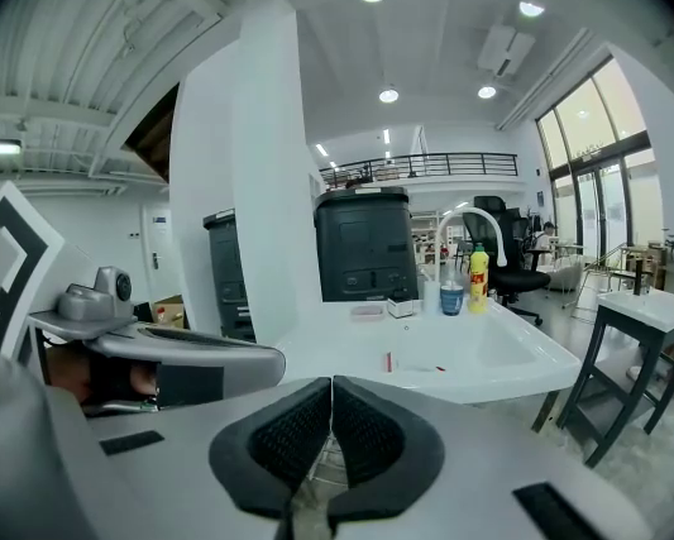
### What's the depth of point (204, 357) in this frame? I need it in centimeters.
7.3 cm from the camera.

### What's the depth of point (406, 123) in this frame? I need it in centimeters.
475.3 cm from the camera.

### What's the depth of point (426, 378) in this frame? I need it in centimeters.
29.1 cm from the camera.

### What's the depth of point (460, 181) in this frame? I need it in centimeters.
473.7 cm from the camera.

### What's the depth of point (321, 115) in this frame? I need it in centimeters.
451.3 cm from the camera.

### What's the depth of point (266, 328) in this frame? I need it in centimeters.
67.0 cm from the camera.

